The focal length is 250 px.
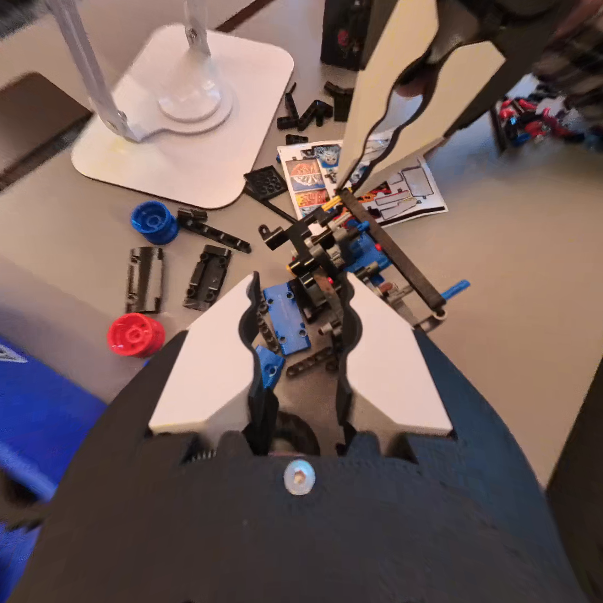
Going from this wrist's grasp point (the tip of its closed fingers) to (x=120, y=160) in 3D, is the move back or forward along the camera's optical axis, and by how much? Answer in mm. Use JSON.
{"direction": "forward", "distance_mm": 90}

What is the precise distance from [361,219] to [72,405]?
0.209m

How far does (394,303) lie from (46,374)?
0.237m

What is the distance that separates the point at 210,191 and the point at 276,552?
255mm

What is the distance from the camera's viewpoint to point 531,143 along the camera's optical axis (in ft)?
0.885

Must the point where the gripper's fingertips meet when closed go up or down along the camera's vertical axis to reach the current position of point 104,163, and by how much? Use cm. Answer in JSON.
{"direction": "up", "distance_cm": 11.5}

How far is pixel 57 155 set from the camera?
244 millimetres

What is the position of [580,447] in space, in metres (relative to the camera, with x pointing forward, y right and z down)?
(0.182, 0.201, 0.105)

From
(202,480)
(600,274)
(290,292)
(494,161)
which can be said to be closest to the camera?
(202,480)

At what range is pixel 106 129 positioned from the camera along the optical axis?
0.250 meters

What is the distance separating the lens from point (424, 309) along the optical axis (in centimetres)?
21.6

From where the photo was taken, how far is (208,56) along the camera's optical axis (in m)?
0.278

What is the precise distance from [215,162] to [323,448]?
26.8 centimetres

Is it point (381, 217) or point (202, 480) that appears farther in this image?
point (381, 217)

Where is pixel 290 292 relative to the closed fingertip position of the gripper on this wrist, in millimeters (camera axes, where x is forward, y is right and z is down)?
(55, -9, 8)

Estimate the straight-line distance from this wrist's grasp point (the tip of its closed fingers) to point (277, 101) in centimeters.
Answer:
23.2

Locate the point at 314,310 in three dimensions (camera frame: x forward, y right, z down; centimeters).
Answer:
(20.1, 1.0, 0.7)

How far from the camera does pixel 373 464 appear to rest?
0.051 m

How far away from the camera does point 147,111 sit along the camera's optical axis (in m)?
0.255

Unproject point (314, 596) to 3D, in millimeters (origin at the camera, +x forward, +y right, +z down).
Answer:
(37, 2, 43)

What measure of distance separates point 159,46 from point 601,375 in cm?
53.4

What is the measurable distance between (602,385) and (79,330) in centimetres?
41.0

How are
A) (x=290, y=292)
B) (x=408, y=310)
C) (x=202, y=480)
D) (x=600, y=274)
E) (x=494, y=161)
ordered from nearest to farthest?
(x=202, y=480) < (x=408, y=310) < (x=290, y=292) < (x=600, y=274) < (x=494, y=161)

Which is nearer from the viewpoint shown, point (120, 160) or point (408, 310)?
point (408, 310)

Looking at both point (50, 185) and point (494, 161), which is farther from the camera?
point (494, 161)

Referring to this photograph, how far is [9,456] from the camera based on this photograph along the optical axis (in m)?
0.085

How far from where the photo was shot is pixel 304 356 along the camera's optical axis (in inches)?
7.89
